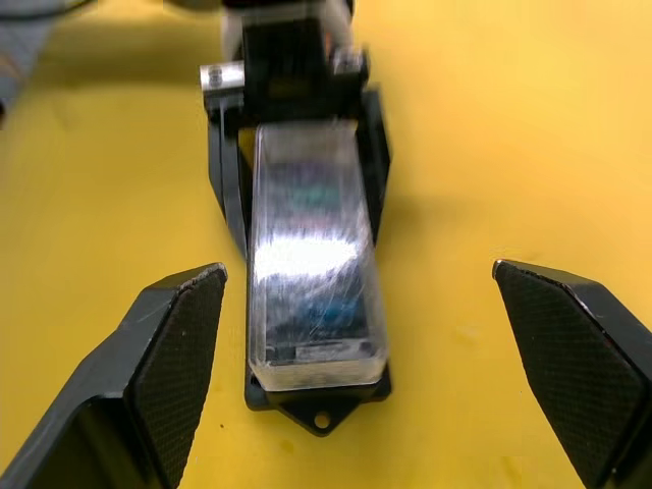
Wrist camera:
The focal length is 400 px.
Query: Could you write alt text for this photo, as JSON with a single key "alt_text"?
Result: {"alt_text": "A black device with a clear plastic cover lies on a yellow surface, with two dark gripper fingers at the bottom edges of the view."}
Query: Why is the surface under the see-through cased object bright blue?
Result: It isn't blue; the surface is yellow.
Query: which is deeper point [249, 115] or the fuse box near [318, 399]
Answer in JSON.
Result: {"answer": "point [249, 115]"}
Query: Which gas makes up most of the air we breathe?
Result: Nitrogen
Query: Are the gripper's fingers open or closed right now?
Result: The gripper is open, with a wide gap between its two fingers.
